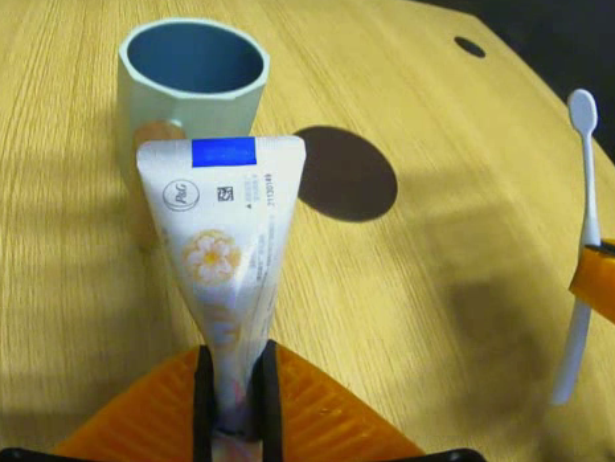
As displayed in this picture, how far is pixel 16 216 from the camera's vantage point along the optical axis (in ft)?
0.799

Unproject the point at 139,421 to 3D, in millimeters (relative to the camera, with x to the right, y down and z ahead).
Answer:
(-41, 58, 94)

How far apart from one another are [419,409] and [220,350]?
0.721 feet

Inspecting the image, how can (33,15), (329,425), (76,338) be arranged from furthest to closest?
1. (33,15)
2. (76,338)
3. (329,425)

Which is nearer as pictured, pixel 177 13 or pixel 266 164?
pixel 266 164

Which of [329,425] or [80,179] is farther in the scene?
[80,179]

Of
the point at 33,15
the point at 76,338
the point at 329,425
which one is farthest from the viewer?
the point at 33,15

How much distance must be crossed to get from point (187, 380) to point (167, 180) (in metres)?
0.069

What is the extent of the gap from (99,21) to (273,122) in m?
0.250

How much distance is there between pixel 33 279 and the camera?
0.748 ft

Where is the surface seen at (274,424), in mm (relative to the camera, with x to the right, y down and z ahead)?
(-6, 58, 100)

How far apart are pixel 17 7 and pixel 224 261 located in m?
0.504

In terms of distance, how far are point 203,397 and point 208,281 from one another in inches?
1.53

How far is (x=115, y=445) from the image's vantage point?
3.25 inches

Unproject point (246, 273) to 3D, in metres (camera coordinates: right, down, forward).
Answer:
(-0.016, 0.013, 0.111)

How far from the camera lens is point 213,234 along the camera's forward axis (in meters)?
0.108

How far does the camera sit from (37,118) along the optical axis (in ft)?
0.945

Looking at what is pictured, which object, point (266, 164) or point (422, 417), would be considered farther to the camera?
point (422, 417)

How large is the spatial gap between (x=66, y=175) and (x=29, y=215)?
47mm

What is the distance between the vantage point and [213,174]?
10.7cm

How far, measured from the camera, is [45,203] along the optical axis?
0.257 metres

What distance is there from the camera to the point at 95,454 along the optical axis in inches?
3.05

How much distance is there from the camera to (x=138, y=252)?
0.873ft
